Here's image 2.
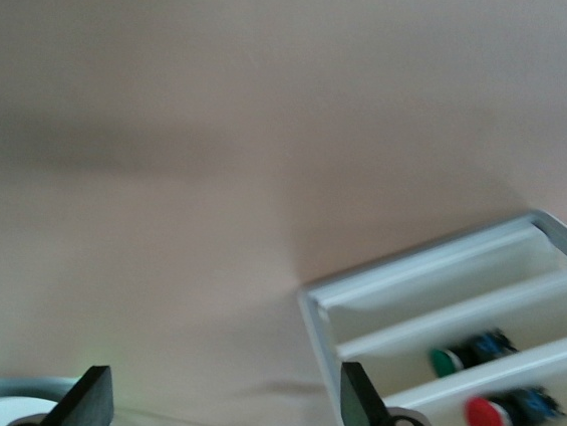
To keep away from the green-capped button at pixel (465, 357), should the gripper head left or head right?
Left.

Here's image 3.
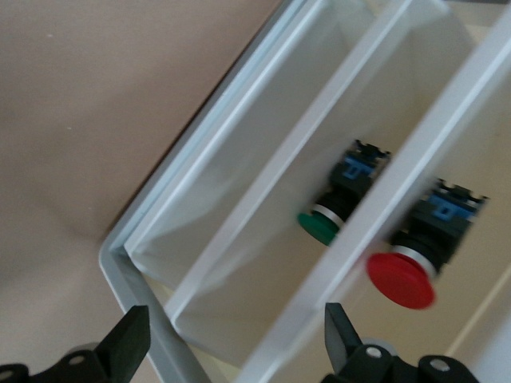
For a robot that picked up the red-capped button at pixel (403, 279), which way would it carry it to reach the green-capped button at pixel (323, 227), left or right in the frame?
Left.

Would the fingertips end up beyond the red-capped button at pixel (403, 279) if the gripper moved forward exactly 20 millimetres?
Yes.

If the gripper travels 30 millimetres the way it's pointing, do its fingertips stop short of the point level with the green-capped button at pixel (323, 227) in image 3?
Yes.

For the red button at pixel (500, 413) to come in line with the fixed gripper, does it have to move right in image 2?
No.

